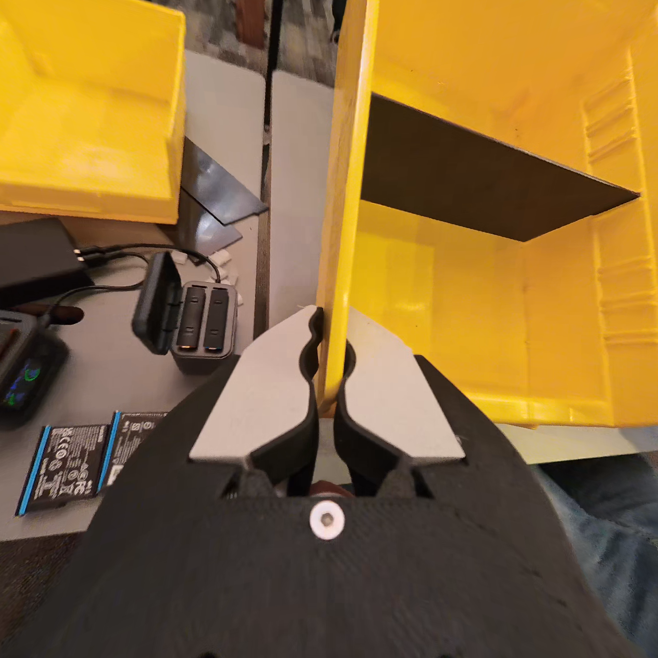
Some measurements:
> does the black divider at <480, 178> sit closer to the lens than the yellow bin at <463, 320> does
yes
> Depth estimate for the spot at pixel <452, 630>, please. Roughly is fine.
4cm
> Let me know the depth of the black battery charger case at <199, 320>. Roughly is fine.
23cm
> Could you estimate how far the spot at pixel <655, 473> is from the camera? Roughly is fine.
42cm
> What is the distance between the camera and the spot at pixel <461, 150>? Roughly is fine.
15cm
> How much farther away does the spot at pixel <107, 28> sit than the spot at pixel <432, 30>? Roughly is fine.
16cm
